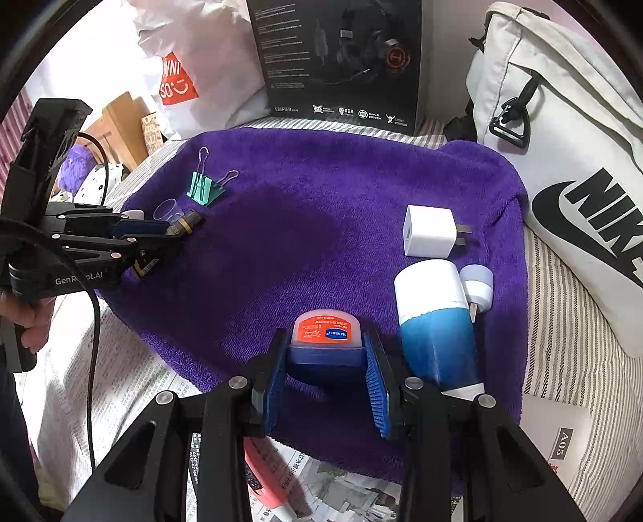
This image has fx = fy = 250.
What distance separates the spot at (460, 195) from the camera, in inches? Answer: Close to 6.5 inches.
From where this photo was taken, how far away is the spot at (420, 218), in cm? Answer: Close to 13.6 centimetres.
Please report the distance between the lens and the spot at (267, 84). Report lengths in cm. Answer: That's 26.4 centimetres.
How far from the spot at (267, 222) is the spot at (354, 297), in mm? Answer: roughly 91 millimetres
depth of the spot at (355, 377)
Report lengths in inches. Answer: Maybe 4.1 inches.
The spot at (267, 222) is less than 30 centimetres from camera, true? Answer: Yes.
